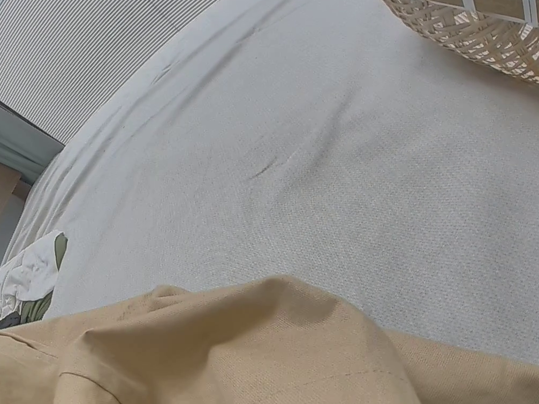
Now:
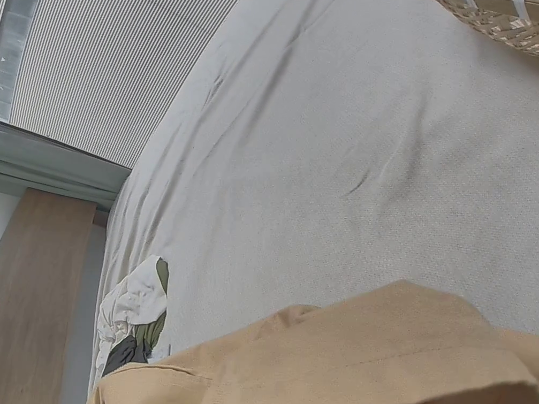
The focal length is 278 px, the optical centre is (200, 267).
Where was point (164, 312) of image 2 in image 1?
[51, 290]
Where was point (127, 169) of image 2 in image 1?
[61, 145]
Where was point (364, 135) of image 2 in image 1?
[281, 124]
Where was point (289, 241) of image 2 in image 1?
[182, 222]
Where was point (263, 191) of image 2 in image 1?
[170, 172]
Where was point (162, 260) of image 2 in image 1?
[63, 236]
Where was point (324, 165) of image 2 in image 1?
[234, 150]
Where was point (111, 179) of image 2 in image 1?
[43, 152]
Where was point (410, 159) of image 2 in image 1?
[321, 148]
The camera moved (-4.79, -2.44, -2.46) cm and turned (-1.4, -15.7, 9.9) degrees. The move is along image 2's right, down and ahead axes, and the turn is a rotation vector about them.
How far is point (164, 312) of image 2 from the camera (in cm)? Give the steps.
Match in image 1: (51, 290)
Lens distortion: too large to triangulate
Depth by eye ~ 52.7 cm
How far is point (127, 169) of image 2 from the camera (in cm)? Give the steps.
Match in image 1: (61, 145)
Lens distortion: too large to triangulate
Depth by eye ~ 131.2 cm
